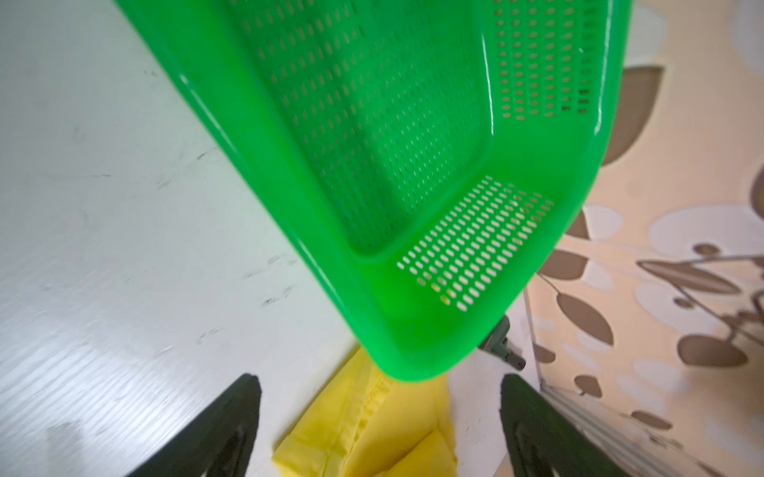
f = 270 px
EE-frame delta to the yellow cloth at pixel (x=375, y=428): 0 cm left; 23 cm down; 12 cm forward
